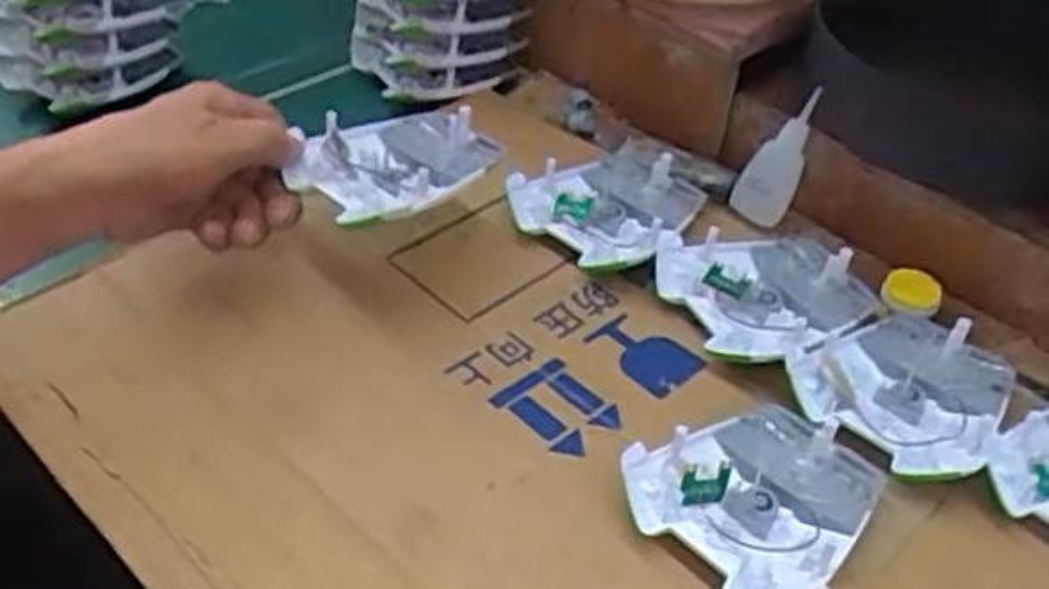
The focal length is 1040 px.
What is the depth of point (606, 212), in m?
0.621
